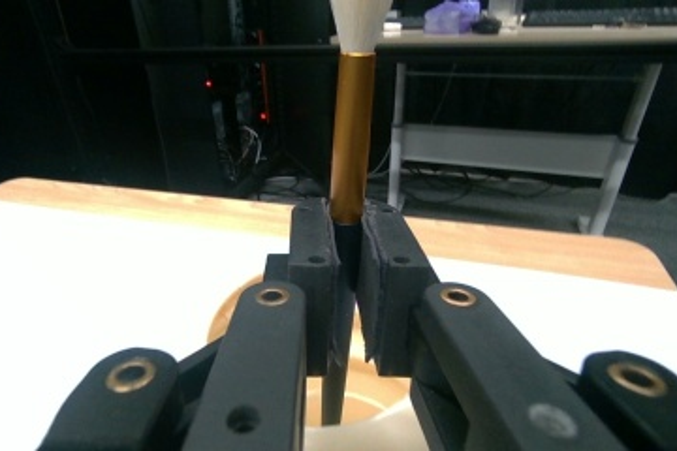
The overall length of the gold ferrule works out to 4.0 centimetres.
